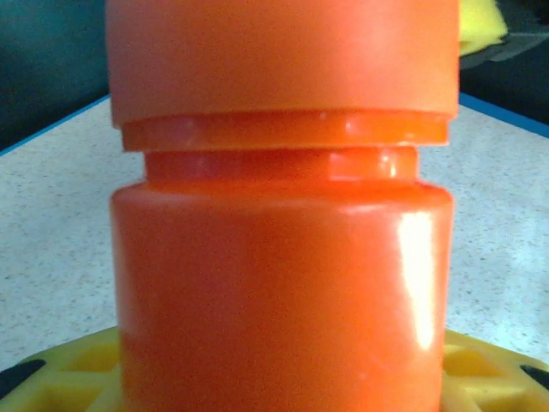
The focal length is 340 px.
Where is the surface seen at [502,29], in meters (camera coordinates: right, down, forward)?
(0.068, -0.052, 0.099)

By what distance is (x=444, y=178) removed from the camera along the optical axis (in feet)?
1.451

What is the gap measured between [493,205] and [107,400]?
0.475 meters

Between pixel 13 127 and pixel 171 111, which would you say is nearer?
pixel 171 111

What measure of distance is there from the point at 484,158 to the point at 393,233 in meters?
0.521

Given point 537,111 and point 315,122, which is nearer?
point 315,122

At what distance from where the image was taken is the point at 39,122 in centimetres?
47.4

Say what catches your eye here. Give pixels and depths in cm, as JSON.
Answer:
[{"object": "orange bottle", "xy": [283, 283], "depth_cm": 4.4}]

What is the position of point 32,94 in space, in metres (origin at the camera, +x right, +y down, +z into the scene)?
(-0.329, -0.150, 0.448)

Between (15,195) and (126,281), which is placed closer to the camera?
(126,281)

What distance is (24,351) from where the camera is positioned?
282 millimetres

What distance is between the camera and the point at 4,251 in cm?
33.9

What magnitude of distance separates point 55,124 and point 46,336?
0.320 m

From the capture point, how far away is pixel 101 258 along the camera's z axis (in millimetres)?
340

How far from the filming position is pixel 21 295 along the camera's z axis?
31.1cm

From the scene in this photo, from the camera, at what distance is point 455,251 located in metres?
0.372

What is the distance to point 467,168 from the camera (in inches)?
18.05

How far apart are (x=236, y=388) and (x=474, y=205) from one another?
450 mm
